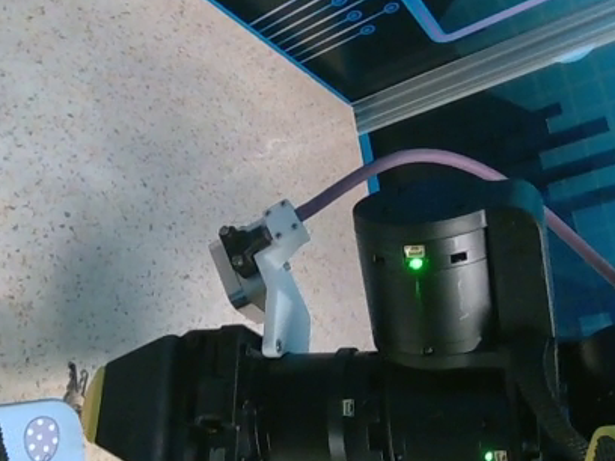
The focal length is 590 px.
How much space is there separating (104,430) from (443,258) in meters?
0.166

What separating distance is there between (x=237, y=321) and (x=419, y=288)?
0.942 ft

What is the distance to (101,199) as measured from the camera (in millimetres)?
382

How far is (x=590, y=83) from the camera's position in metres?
0.752

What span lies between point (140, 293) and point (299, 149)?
12.49 inches

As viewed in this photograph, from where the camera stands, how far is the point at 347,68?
78.8cm

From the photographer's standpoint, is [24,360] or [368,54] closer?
[24,360]

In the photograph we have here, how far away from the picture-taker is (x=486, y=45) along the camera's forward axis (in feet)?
2.586

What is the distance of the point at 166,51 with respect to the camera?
489 millimetres

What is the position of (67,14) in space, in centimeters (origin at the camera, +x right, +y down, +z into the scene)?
(-16.7, -15.0, 40.0)

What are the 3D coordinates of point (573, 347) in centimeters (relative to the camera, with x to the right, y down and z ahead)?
(11.2, 4.9, 25.1)

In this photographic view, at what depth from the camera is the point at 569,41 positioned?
2.476 feet

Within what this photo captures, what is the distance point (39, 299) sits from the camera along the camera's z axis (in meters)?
0.322

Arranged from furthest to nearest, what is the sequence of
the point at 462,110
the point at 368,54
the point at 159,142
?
the point at 462,110 → the point at 368,54 → the point at 159,142

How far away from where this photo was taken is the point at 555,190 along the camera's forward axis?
75.5 centimetres

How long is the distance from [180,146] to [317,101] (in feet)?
1.011

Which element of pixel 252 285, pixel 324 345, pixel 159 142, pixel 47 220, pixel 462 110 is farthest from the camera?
pixel 462 110

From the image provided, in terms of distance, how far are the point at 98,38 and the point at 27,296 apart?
8.08 inches

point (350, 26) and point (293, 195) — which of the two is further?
point (350, 26)

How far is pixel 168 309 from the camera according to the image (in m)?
0.409

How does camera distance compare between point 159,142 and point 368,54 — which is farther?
point 368,54

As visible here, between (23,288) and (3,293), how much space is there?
0.013 m

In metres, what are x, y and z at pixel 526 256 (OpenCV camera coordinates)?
(0.075, 0.009, 0.203)
